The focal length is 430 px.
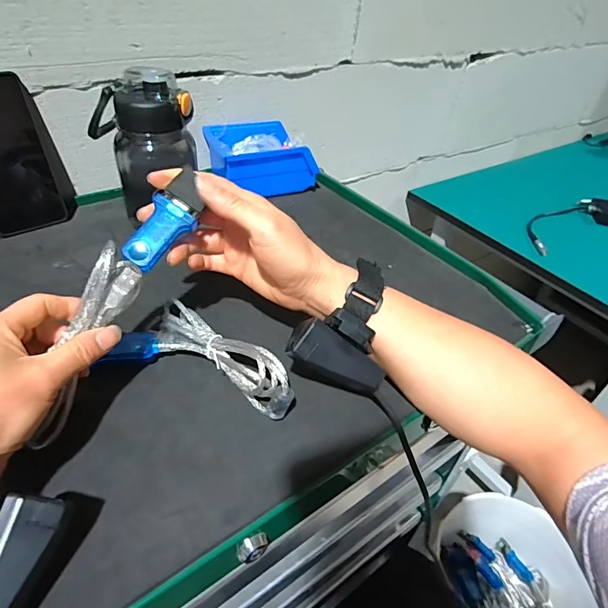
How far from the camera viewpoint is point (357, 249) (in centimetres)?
51.9

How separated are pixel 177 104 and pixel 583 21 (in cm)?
107.5

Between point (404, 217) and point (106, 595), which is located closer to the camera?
point (106, 595)

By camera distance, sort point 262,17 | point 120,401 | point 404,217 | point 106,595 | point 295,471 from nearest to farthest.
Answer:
point 106,595, point 295,471, point 120,401, point 262,17, point 404,217

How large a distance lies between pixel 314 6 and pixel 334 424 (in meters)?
0.579

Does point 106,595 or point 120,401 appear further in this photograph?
point 120,401

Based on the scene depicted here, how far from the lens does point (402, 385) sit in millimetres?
335

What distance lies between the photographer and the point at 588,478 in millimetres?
280

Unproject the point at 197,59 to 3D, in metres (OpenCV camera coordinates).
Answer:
(-0.137, -0.314, 0.543)

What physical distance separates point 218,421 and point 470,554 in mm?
885

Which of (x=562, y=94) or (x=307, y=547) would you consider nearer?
(x=307, y=547)

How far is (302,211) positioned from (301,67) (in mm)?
243

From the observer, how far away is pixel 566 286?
0.742 metres

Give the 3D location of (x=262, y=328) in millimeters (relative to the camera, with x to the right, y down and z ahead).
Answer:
(-39, 23, 400)

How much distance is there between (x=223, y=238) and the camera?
0.357m

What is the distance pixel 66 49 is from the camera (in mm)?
458

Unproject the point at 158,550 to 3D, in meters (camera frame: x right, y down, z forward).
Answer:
(-0.084, 0.142, 0.247)

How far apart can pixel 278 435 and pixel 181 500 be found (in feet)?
0.259

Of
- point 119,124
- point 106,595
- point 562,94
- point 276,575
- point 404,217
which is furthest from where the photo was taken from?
point 562,94

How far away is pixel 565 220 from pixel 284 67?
66.2cm

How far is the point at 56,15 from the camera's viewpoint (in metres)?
0.437

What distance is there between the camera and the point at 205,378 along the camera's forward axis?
1.160 ft

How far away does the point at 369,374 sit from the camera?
12.26 inches
